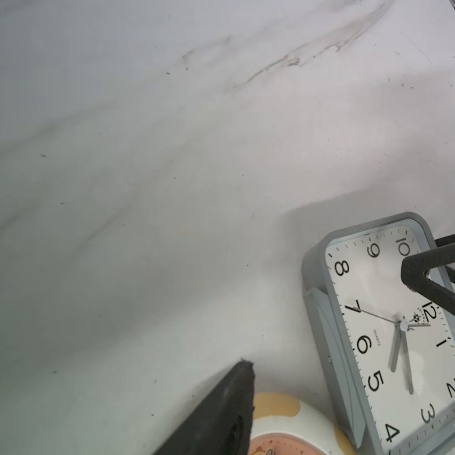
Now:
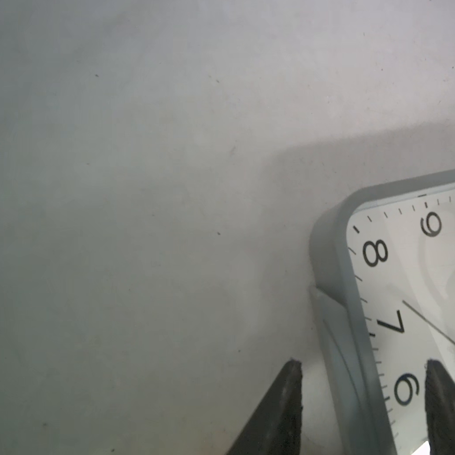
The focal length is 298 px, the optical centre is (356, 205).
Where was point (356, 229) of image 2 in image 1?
[330, 255]
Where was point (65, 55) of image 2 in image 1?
[160, 167]
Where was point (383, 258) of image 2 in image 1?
[347, 270]
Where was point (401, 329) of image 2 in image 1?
[359, 310]
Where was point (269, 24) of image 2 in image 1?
[271, 138]
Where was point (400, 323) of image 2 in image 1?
[358, 307]
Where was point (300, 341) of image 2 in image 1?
[298, 325]
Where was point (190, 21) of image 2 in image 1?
[226, 141]
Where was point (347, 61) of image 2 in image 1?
[318, 156]
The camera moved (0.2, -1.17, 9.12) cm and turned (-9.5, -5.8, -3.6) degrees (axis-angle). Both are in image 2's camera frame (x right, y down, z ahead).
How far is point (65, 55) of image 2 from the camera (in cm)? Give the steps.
In image 1: (160, 167)
Lens distortion: small, but non-square pixels can throw off triangulation
Depth by eye ≈ 11.3 cm
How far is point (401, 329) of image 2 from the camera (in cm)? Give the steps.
In image 1: (359, 310)
Lens distortion: small, but non-square pixels can throw off triangulation
Depth by eye ≈ 11.2 cm
